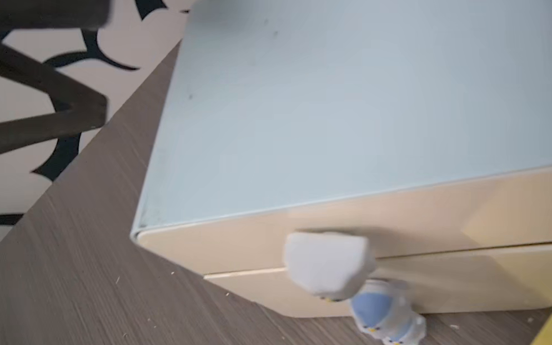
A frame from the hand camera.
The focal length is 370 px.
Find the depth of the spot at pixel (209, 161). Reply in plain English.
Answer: Roughly 5.9 inches from the viewpoint.
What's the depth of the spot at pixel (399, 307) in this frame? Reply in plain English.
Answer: The camera is 6.6 inches from the spot at pixel (399, 307).
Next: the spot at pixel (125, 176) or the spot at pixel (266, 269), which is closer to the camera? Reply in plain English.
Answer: The spot at pixel (266, 269) is in front.
